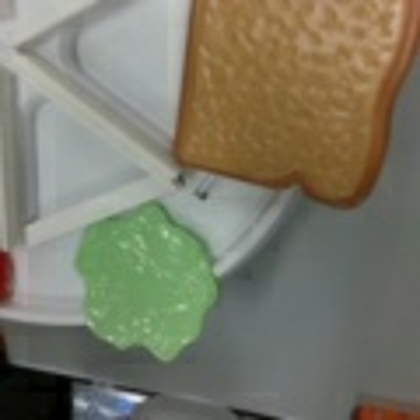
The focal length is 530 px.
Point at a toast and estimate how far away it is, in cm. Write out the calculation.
Location: (292, 89)
Opposite edges: (183, 78), (391, 105)
Size in pixels = √((391 - 183)² + (105 - 78)²) = 210 px
True size ≈ 7.9 cm
Depth = focal length · true size / size in pixels = 530 · 7.9 / 210 = 19.9 cm
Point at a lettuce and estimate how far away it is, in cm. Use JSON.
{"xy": [148, 281], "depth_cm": 24.9}
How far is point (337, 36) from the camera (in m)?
0.18
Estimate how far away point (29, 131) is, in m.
0.24
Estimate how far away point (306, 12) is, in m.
0.19
